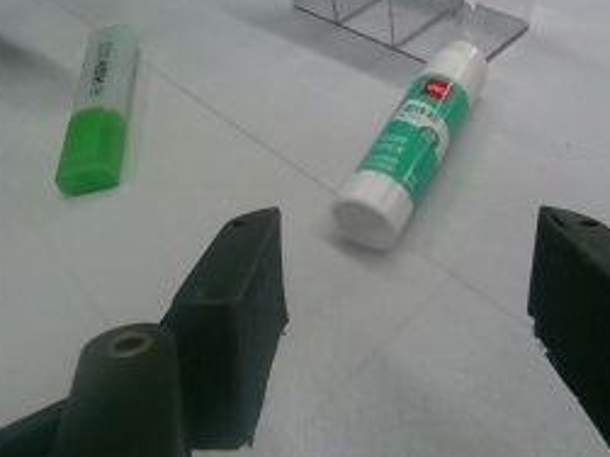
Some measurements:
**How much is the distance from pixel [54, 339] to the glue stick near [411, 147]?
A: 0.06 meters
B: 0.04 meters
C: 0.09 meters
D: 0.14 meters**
D

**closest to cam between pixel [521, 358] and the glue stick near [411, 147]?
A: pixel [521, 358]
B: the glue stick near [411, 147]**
A

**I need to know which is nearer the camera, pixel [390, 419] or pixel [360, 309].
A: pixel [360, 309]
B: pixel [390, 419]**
B

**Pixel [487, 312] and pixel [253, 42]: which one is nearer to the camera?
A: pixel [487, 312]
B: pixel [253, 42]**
A

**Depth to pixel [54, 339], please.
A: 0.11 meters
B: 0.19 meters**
B

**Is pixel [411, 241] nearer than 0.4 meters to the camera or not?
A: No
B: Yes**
B

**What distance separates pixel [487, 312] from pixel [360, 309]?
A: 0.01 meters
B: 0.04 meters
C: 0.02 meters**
B

